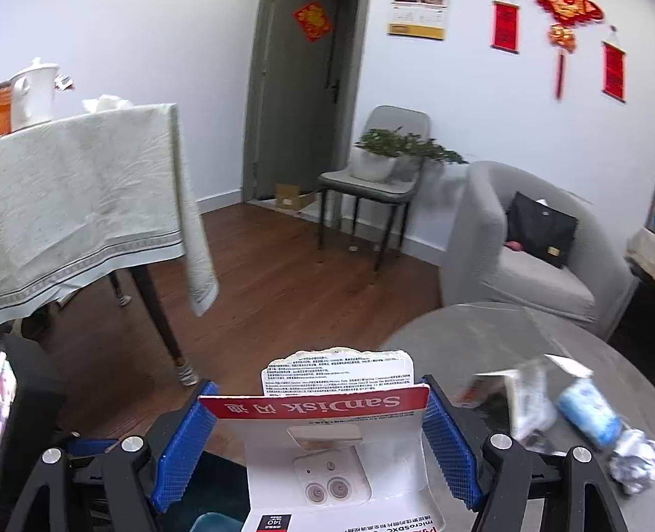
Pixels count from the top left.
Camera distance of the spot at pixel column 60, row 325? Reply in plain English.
The distance between the lens and the spot at pixel column 60, row 325 is 863 mm.

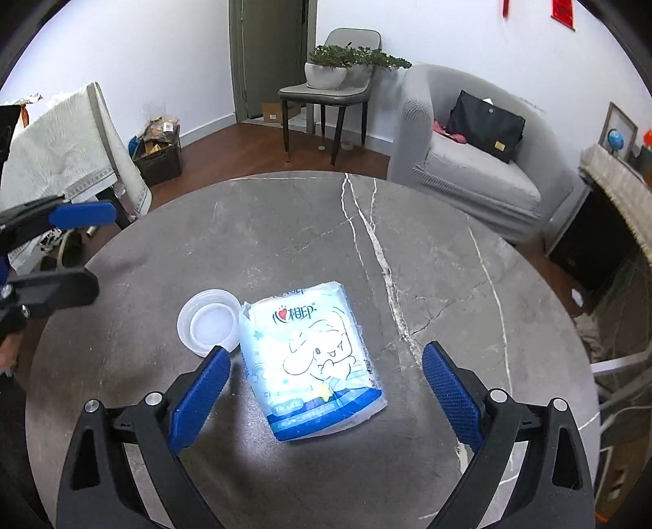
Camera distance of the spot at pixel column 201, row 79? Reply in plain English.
The distance between the lens and the spot at pixel column 201, row 79 is 1361 mm.

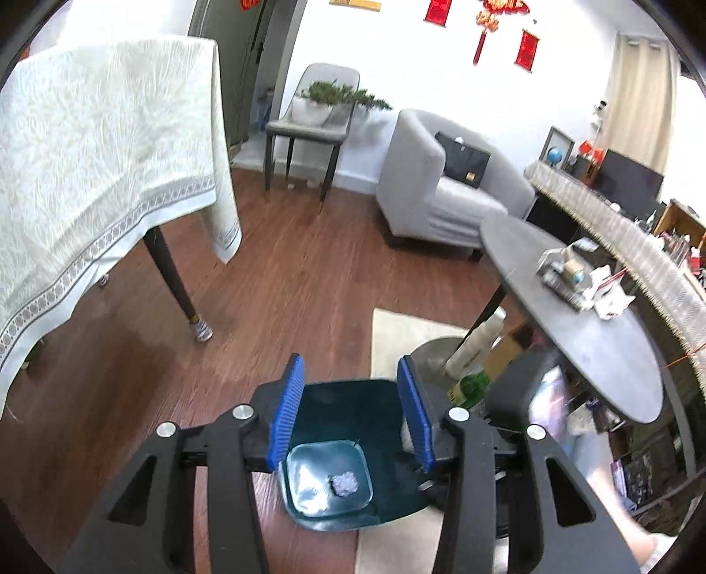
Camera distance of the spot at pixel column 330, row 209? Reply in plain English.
The distance between the lens and the spot at pixel column 330, row 209 is 1450 mm.

